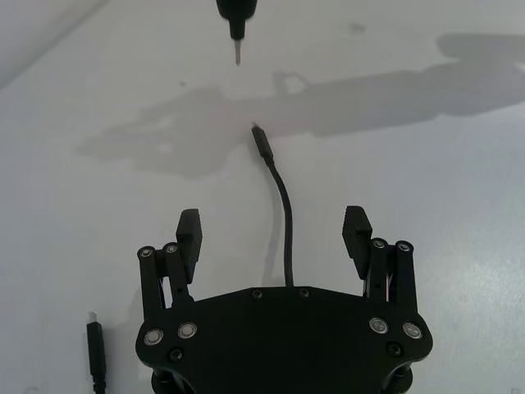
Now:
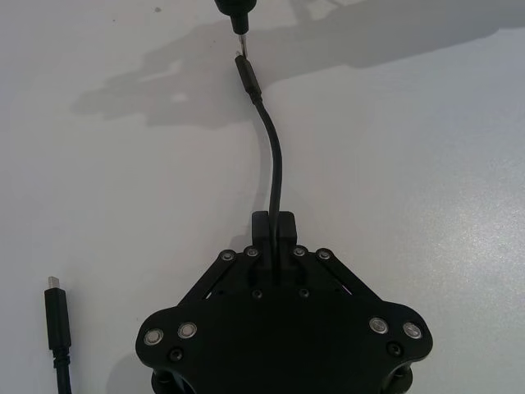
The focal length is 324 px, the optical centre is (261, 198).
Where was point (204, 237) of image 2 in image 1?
[223, 282]
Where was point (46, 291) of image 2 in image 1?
[88, 325]
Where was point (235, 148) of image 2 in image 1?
[251, 206]
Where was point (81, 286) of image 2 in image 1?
[115, 320]
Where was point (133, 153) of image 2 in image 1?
[163, 205]
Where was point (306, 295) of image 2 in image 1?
on the gripper
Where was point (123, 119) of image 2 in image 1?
[156, 174]
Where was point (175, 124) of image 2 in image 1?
[200, 181]
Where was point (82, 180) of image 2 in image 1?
[118, 226]
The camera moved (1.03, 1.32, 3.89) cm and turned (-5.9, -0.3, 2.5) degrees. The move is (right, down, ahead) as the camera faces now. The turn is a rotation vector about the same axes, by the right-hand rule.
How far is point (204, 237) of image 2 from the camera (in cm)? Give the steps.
In image 1: (223, 282)
Lens distortion: small
Corrected for the turn = (223, 282) rotated by (5.9, 0.3, -2.5) degrees = (228, 249)
Disparity in x = 228 - 204 = 24 px
Pixels from centre = 228 - 261 = -33 px
Depth = (focal length × move right - pixels from centre × move ahead) / disparity = (324 × 1.03 - (-33) × 3.89) / 24 = (333.72 - (-128.37)) / 24 = 462.09 / 24 = 19.3 cm
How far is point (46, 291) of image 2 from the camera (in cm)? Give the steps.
In image 1: (88, 325)
Lens distortion: small
Corrected for the turn = (88, 325) rotated by (5.9, 0.3, -2.5) degrees = (101, 295)
Disparity in x = 101 - 46 = 55 px
Pixels from centre = 101 - 261 = -160 px
Depth = (focal length × move right - pixels from centre × move ahead) / disparity = (324 × 1.03 - (-160) × 3.89) / 55 = (333.72 - (-622.4)) / 55 = 956.12 / 55 = 17.4 cm
